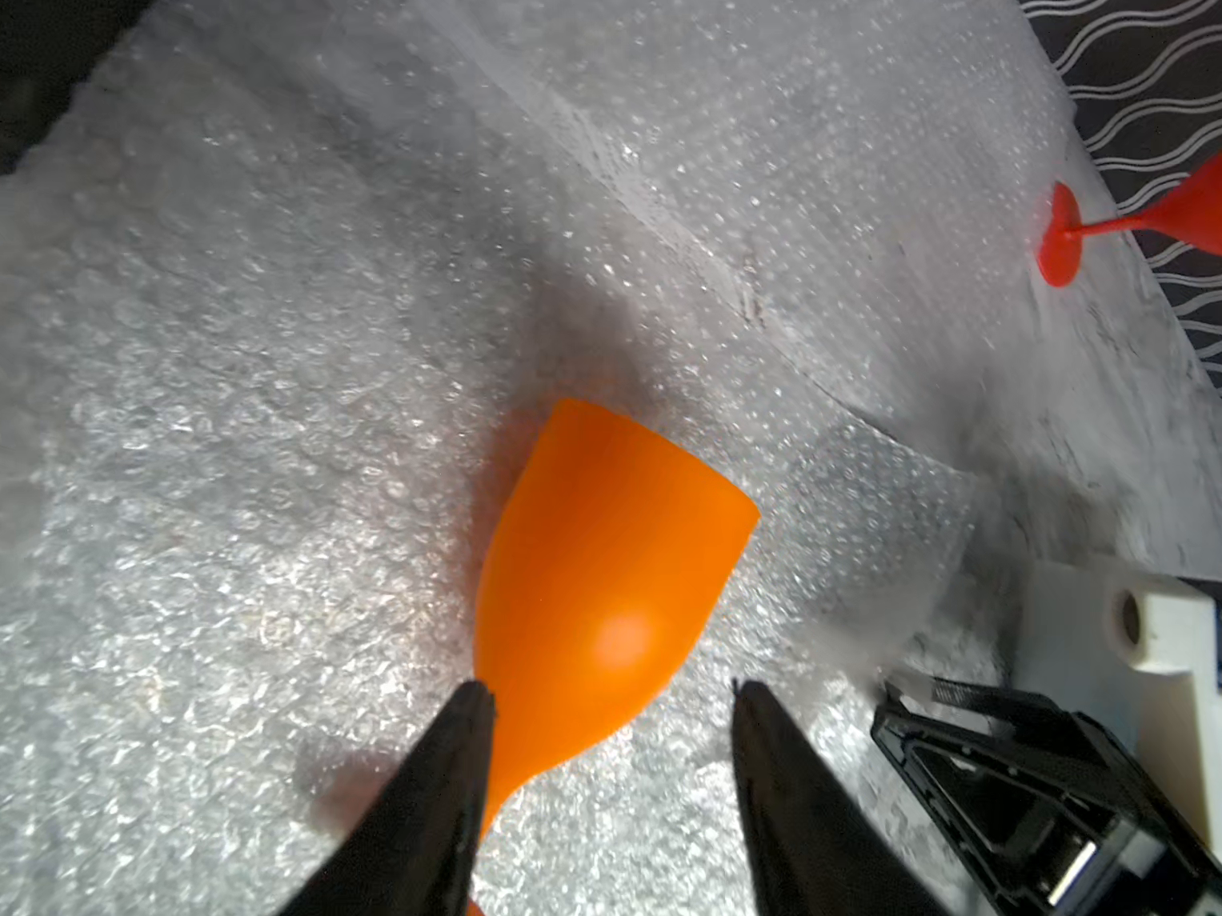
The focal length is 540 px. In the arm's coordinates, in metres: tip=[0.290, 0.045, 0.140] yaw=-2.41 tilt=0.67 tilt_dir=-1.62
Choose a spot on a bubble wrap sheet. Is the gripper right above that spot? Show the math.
Bubble wrap sheet: pixel (397, 201)
Spot straight below the gripper: (480, 578)
Gap right in the image ~ -0.021 m
Gap up in the image ~ 0.122 m
Image right, in the arm's axes = (cos(yaw), sin(yaw)) = (cos(-2.41), sin(-2.41)) = (-0.744, -0.668)
Image up, in the arm's axes = (-sin(yaw), cos(yaw)) = (0.668, -0.744)
Move = gap right * image right + gap up * image up = -0.021 * (-0.744, -0.668) + 0.122 * (0.668, -0.744) = (0.097, -0.077) m
Goal = tip + move = (0.290, 0.045) + (0.097, -0.077) = (0.387, -0.032) m
Distance to move = sqrt(0.097**2 + (-0.077)**2) = 0.124 m
Lined up (within 0.02 m)? 0.124 >= 0.02, so no
